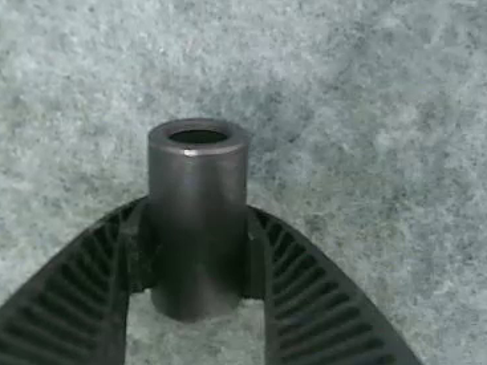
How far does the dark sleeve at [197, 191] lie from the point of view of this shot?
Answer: The dark sleeve at [197, 191] sits about 0.109 m away.
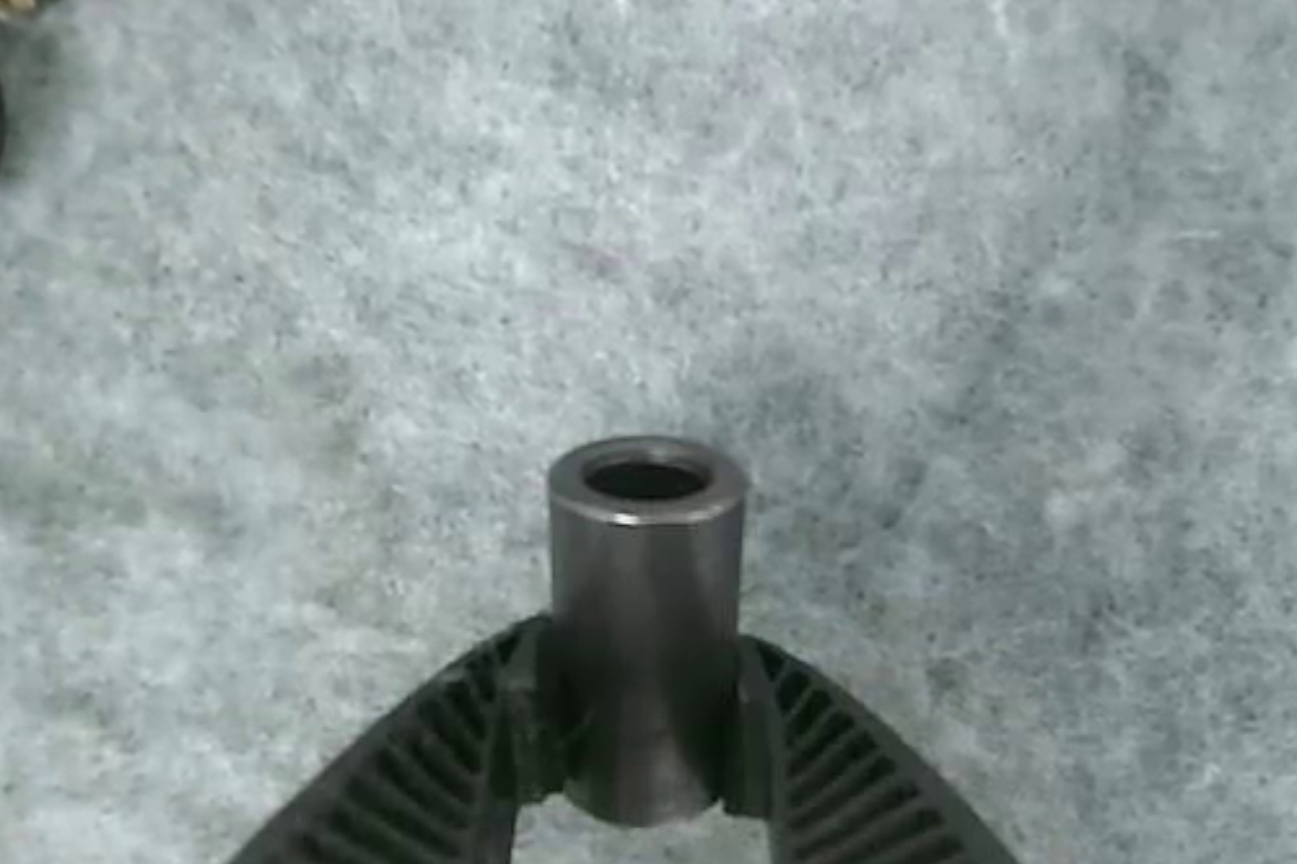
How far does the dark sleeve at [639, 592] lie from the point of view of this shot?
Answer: The dark sleeve at [639, 592] sits about 0.112 m away.
